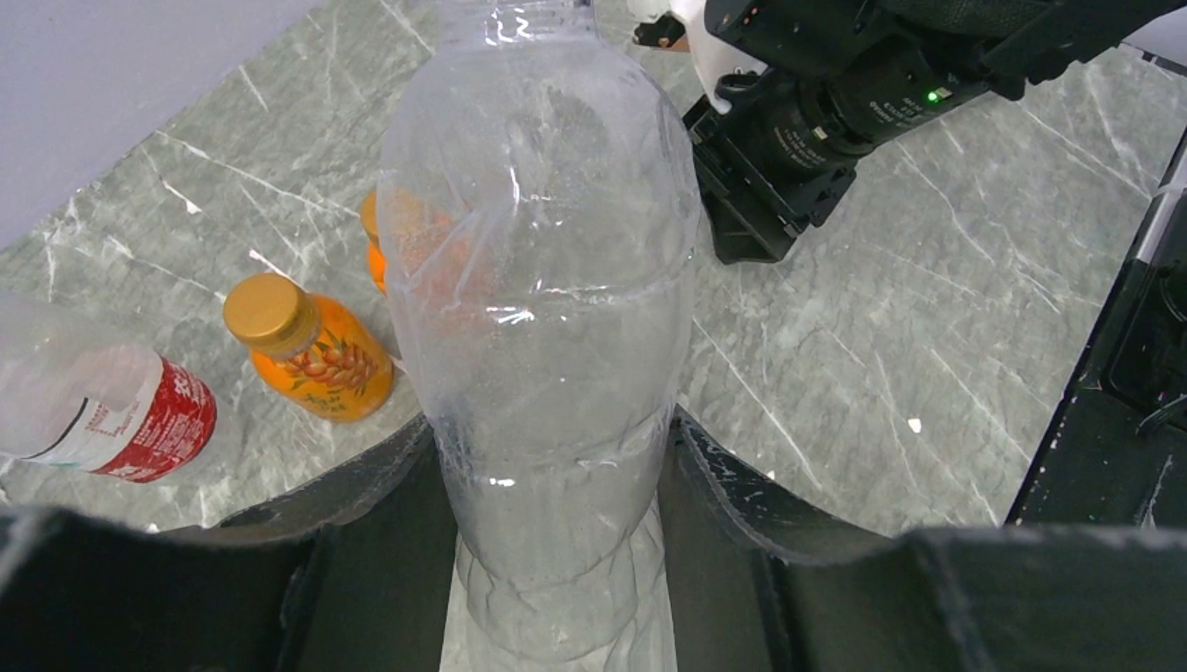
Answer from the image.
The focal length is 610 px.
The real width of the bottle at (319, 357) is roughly 6.0 centimetres.
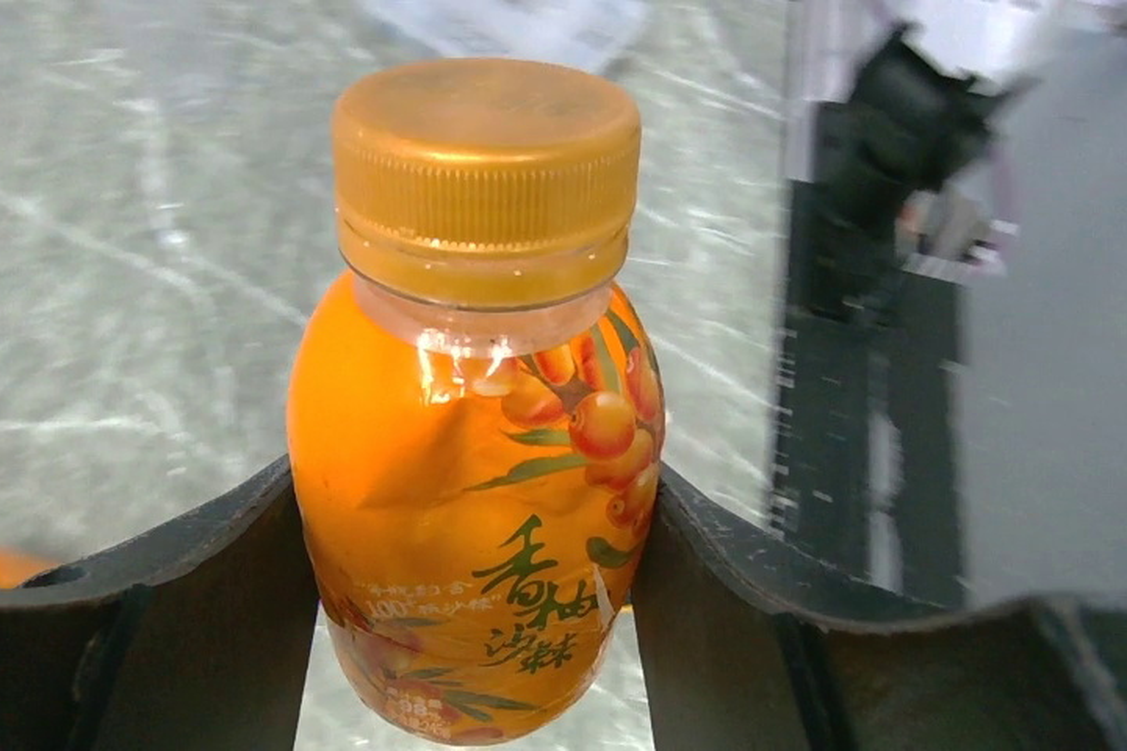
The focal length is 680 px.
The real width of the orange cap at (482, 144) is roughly 3.7 centimetres.
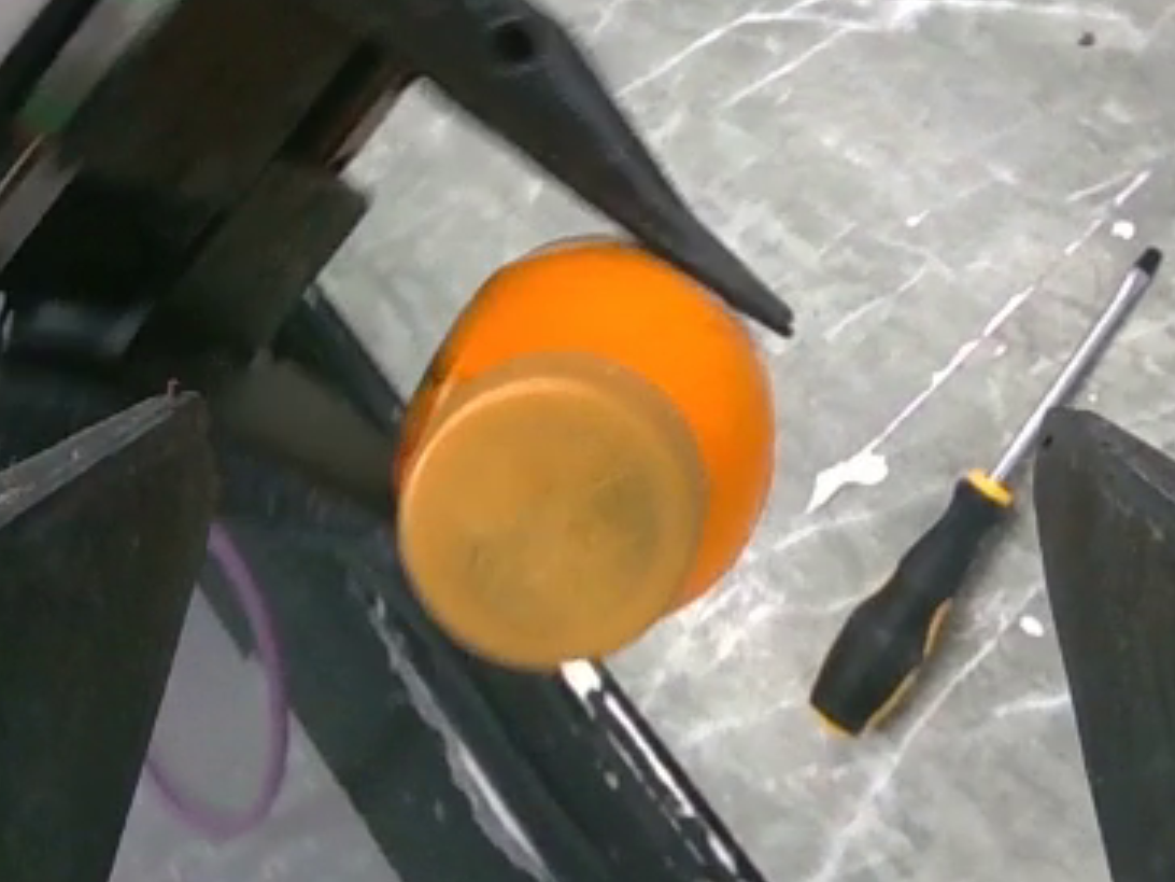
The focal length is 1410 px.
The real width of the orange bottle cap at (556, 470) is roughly 3.9 centimetres.
